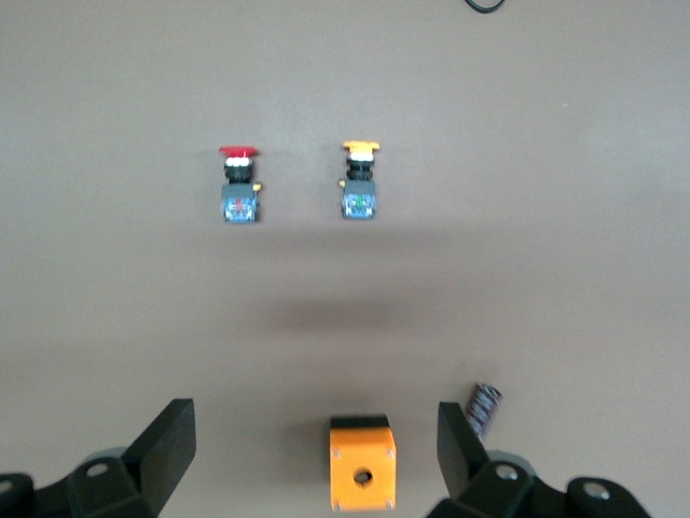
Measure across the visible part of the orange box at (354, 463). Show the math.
Real size ~ 7.4 cm
Opposite edges: (329, 463), (396, 463)
Size in the image = 396 - 329 = 67 px
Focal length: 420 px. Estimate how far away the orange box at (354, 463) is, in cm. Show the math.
Depth = focal length * real size / size in the image = 420 * 7.4 / 67 = 46.4 cm
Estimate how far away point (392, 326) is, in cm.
49.7
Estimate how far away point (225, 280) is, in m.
0.48
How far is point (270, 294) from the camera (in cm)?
48.3
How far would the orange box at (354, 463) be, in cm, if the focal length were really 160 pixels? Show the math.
Depth = focal length * real size / size in the image = 160 * 7.4 / 67 = 17.7 cm
